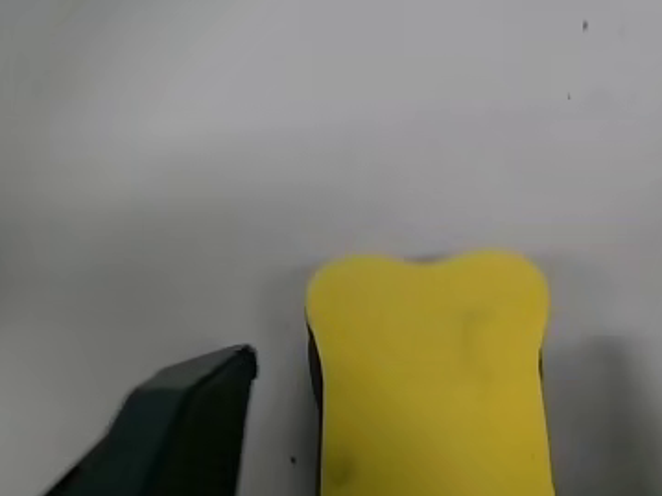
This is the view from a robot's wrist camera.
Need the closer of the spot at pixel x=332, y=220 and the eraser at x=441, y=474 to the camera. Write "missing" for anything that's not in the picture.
The eraser at x=441, y=474
